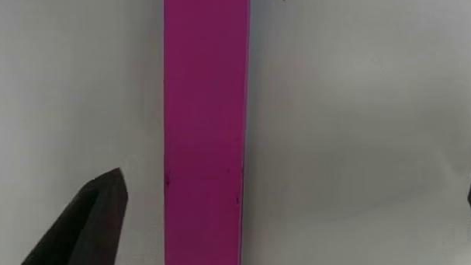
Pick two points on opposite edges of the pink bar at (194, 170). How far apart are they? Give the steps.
Physical span ≈ 2.0 cm
Opposite edges: (164, 170), (244, 170)
Span in pixels = 244 − 164 = 80 px
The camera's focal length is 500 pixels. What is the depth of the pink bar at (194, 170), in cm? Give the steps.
Depth = focal length × physical span ÷ span in pixels = 500 × 2.0 ÷ 80 = 12.5 cm
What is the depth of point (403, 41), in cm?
12.6
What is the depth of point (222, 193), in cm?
12.4
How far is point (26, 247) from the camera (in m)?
0.152
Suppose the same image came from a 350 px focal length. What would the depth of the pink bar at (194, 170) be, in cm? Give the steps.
Depth = focal length × physical span ÷ span in pixels = 350 × 2.0 ÷ 80 = 8.8 cm
